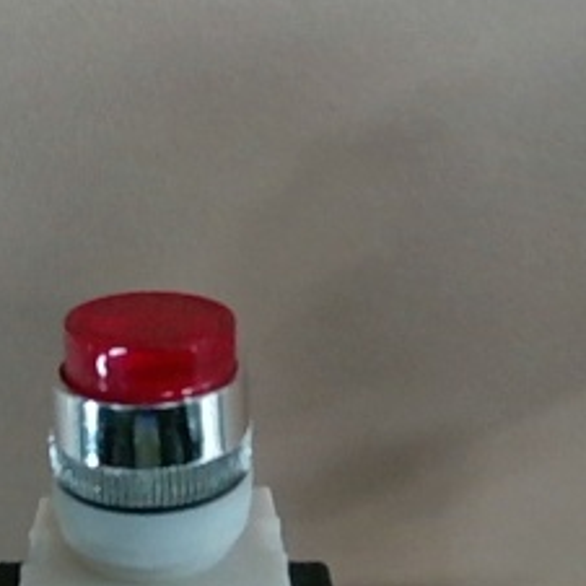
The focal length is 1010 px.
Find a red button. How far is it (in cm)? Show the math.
Pixel: (133, 346)
Edge pixels: (66, 348), (234, 348)
Size in the image = 234 - 66 = 168 px
True size ≈ 2.2 cm
Depth = focal length * true size / size in the image = 1010 * 2.2 / 168 = 13.2 cm
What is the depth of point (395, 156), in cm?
19.7
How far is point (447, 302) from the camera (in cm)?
20.6
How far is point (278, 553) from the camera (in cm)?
14.1
